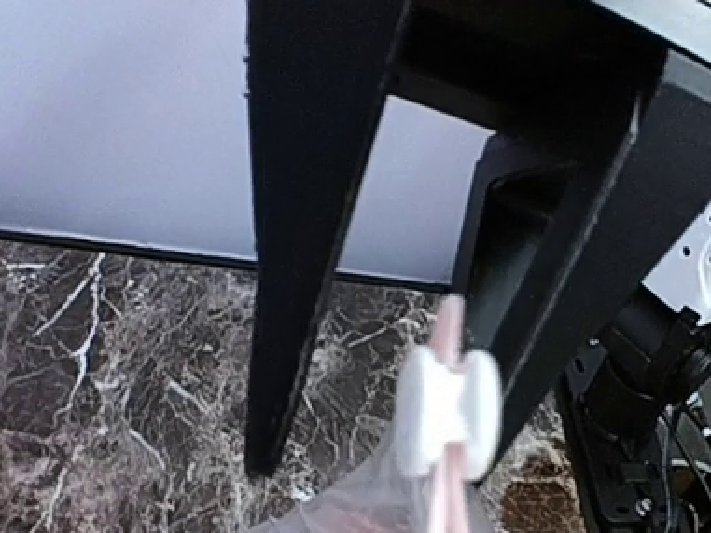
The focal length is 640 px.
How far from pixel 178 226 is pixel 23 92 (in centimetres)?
21.1

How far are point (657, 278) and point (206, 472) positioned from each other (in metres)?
0.32

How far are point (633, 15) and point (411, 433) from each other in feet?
0.20

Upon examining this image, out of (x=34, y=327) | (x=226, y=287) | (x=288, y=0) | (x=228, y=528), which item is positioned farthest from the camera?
(x=226, y=287)

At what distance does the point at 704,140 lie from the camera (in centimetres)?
7.7

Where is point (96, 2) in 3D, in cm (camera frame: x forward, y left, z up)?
(50.2, 23.2, 23.0)

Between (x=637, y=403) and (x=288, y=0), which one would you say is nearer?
(x=288, y=0)

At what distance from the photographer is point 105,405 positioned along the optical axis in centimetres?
43.9

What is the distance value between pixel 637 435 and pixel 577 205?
1.388 feet

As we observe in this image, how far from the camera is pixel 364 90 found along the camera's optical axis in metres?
0.07

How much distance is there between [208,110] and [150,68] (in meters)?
0.07

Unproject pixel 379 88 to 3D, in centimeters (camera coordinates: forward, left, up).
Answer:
(7.4, -0.3, 2.1)

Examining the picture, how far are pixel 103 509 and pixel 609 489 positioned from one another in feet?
1.15

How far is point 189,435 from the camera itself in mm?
431

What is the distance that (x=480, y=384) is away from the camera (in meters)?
0.07

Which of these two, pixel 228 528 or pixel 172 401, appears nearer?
pixel 228 528

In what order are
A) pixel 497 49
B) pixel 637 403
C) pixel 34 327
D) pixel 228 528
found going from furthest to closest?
pixel 34 327 > pixel 637 403 > pixel 228 528 > pixel 497 49

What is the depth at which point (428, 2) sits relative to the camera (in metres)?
0.08

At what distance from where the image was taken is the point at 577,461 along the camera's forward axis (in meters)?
0.45

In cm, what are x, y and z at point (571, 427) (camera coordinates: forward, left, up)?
(47.7, -17.0, -12.9)

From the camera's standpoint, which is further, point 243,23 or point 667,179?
point 243,23

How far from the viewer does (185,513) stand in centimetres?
38.1

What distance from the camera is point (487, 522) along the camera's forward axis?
0.40 metres
